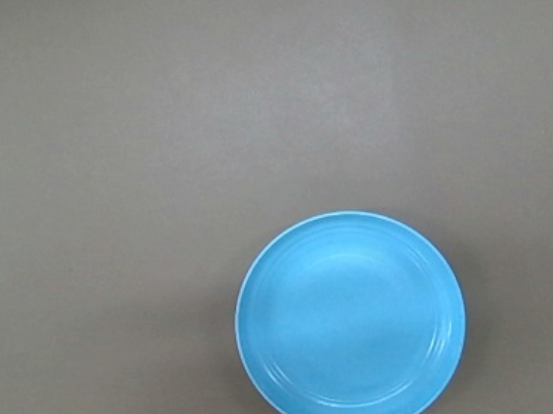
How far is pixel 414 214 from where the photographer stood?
512mm

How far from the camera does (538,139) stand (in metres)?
0.503

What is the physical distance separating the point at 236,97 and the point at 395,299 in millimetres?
227

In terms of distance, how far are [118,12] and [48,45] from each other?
0.232ft

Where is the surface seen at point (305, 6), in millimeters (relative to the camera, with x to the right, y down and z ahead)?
(26, -175, 510)

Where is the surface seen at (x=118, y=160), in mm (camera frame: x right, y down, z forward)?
(-142, -42, 525)

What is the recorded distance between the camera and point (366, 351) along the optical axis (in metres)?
0.514

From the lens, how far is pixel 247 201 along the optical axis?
0.520 m

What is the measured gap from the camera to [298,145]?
0.515m

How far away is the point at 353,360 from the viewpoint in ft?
1.691

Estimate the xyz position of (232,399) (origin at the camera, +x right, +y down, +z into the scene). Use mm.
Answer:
(-41, 178, 530)

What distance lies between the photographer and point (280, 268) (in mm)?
513

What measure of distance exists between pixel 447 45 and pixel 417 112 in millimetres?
63

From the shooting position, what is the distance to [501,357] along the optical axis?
0.513 m

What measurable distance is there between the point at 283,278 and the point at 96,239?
0.175 metres

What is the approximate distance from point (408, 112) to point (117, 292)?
0.308 meters

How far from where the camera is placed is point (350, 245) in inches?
20.09

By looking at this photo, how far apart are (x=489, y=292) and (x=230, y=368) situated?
0.243 metres
